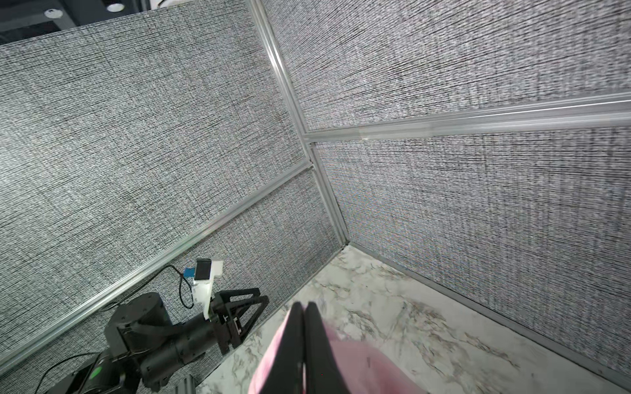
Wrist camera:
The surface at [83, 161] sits fifty-four centimetres from the camera.
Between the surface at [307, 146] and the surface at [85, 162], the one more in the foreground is the surface at [85, 162].
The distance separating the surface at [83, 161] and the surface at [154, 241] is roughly twenty-six centimetres.
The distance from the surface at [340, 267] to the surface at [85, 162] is eighty-three centimetres.
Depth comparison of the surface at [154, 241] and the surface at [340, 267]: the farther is the surface at [340, 267].
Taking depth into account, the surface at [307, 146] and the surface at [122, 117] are fifty-five centimetres apart.
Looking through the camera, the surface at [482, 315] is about fifty-five centimetres away.
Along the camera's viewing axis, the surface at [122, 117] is fifty-seven centimetres out.
